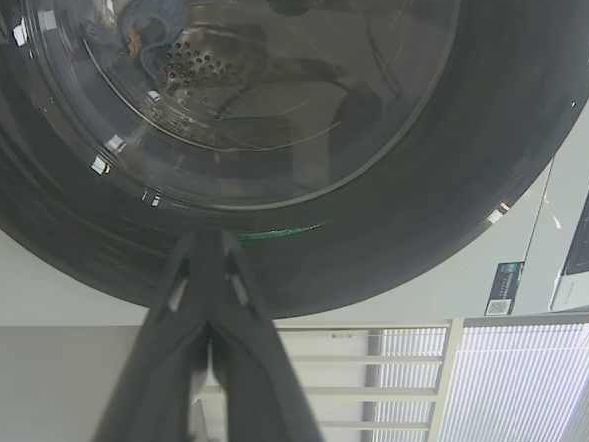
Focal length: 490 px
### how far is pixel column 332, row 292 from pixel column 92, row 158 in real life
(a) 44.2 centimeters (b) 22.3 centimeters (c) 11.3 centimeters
b

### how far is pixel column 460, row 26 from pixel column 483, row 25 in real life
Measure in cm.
1.4 centimeters.

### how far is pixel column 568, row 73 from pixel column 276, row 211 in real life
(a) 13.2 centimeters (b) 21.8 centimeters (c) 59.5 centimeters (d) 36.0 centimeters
b

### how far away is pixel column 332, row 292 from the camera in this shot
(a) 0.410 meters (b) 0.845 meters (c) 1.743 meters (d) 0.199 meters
a

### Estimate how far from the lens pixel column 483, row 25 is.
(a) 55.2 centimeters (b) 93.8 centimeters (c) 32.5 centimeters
c

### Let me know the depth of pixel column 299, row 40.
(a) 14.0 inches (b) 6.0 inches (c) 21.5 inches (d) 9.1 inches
a

